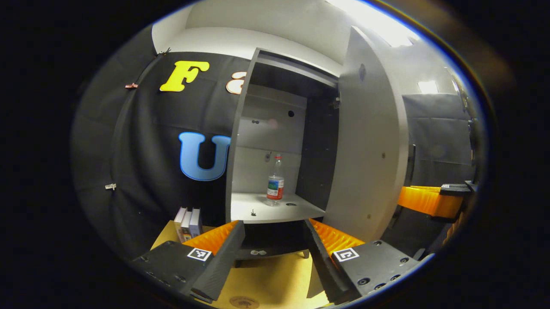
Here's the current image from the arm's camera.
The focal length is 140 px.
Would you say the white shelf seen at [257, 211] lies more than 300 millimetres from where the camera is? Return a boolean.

true

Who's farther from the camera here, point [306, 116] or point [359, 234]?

point [306, 116]

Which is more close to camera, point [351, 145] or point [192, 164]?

point [351, 145]

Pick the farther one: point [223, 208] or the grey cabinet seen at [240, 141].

point [223, 208]

